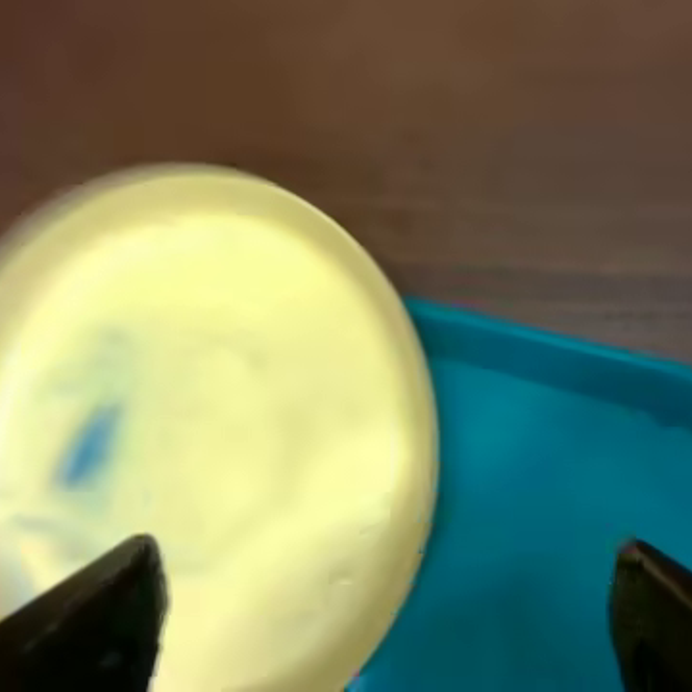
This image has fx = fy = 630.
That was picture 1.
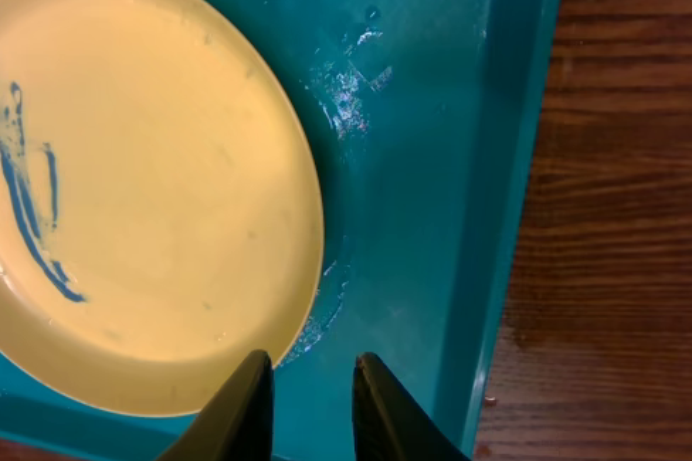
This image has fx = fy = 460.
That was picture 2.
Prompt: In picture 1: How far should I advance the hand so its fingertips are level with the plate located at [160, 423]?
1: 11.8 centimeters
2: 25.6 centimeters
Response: 1

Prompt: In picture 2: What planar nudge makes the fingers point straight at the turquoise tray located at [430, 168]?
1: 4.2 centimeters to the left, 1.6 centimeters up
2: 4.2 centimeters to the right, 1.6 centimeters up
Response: 2

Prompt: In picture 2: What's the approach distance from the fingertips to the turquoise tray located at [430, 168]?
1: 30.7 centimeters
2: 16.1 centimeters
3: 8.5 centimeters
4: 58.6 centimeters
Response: 3

